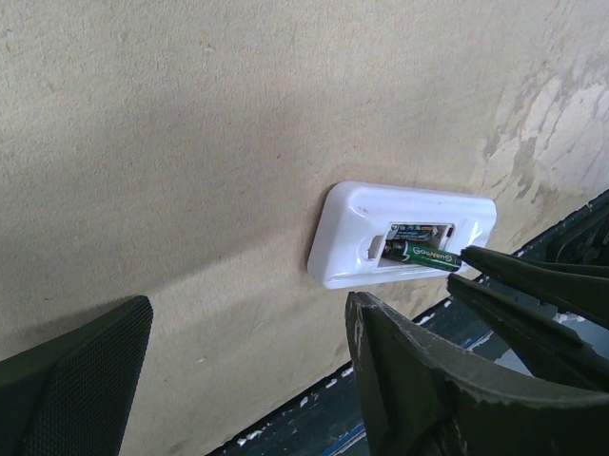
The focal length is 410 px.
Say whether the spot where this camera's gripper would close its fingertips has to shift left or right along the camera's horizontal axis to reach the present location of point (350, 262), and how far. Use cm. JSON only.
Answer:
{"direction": "right", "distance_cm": 3.8}

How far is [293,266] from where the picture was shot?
0.188 meters

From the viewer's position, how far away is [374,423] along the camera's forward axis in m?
0.124

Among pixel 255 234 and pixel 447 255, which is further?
pixel 447 255

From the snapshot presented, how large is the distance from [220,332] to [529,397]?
0.136 metres

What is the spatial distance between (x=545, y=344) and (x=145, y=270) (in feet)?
0.460

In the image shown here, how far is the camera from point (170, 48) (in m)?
0.120

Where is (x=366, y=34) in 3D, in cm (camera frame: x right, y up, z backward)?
(2.4, 7.6, -16.3)

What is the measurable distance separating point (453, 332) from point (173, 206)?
9.91 inches

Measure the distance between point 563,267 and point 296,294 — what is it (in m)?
0.110

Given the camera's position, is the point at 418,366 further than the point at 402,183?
No

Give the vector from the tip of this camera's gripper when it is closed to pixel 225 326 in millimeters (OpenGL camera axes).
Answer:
(-16, -18, -29)

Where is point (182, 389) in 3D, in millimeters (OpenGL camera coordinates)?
(-54, -71, -175)

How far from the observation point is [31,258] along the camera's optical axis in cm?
11.7

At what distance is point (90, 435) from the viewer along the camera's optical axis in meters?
0.094

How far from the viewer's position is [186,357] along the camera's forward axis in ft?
0.556

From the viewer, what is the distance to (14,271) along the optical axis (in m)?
0.115

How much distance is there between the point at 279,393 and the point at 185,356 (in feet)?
0.237

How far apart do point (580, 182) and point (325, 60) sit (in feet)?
1.013

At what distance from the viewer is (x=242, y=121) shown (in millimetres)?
144

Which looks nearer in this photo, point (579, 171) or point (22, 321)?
point (22, 321)

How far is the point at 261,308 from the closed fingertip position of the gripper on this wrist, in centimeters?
4.0

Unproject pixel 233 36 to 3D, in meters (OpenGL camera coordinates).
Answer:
(-0.023, 0.062, -0.130)

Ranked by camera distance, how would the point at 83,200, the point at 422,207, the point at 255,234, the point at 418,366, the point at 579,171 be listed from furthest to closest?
1. the point at 579,171
2. the point at 422,207
3. the point at 255,234
4. the point at 83,200
5. the point at 418,366

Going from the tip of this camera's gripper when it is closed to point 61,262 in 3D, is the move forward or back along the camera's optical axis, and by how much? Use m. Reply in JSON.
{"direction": "back", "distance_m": 0.024}

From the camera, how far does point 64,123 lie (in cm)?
10.9

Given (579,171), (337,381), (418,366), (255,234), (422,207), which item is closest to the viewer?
(418,366)
